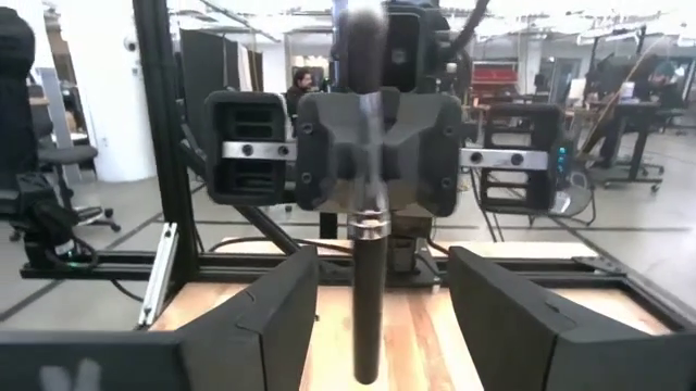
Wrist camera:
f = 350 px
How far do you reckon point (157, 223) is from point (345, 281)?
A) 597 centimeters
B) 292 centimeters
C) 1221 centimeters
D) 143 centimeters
B
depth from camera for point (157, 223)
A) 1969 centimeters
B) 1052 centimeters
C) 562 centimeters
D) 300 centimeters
D
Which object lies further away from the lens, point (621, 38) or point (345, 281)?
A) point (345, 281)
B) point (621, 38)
B
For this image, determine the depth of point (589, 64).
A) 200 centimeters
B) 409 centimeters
B
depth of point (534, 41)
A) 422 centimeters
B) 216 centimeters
A
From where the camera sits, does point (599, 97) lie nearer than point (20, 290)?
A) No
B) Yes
A
